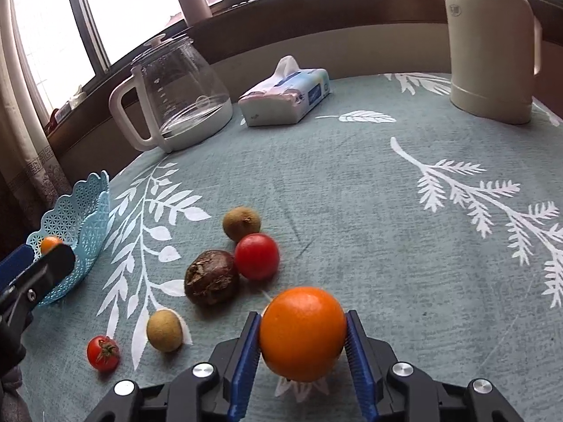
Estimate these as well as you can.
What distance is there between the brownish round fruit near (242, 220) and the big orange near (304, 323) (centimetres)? approx. 11.3cm
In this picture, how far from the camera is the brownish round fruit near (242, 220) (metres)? approx. 0.192m
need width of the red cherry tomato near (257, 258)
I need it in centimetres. approx. 2.8cm
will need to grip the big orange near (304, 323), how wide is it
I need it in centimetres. approx. 3.4cm
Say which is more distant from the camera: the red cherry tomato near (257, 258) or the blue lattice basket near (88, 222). the blue lattice basket
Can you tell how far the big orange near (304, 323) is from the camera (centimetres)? approx. 10.0cm
